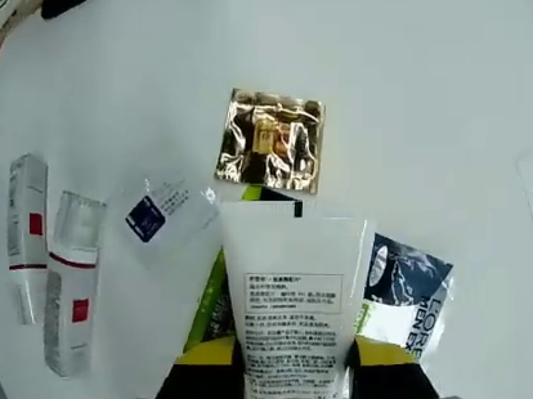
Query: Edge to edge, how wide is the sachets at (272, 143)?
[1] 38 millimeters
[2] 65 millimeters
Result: [2]
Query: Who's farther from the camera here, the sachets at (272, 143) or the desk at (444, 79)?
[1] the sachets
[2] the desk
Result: [2]
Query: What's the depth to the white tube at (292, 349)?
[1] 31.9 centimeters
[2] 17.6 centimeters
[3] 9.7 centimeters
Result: [3]
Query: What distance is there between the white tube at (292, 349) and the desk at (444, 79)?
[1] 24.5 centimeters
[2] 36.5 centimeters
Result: [1]
